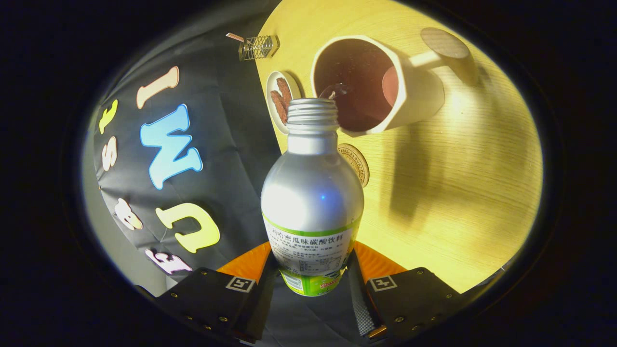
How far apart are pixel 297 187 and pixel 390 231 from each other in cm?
30.2

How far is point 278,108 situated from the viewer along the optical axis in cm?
43.3

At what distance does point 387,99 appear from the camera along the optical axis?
169 mm

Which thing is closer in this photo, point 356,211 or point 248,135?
point 356,211

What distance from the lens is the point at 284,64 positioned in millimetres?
321

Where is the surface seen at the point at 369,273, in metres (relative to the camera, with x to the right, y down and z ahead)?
(0.038, 0.071, 0.082)

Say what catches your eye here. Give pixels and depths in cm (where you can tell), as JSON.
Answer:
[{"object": "wooden bench", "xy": [458, 193]}, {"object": "round coaster", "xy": [356, 163], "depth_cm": 28.9}, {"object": "cup", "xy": [380, 85]}, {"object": "small dish", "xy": [282, 98], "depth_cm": 39.7}, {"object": "bottle", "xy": [313, 203], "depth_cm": 7.4}]

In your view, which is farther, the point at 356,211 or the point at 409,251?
the point at 409,251

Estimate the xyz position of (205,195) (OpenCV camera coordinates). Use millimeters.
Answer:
(-482, 82, 584)

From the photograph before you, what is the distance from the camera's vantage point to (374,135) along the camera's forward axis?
23.4cm

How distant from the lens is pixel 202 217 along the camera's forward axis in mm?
576

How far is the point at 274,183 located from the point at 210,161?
2.154 ft

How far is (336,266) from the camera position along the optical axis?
100mm

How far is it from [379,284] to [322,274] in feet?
0.156

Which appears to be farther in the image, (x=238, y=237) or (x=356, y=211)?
(x=238, y=237)

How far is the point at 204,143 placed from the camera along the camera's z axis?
54.9 cm

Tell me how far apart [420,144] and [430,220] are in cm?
14.5

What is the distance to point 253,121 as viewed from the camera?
61.9 cm
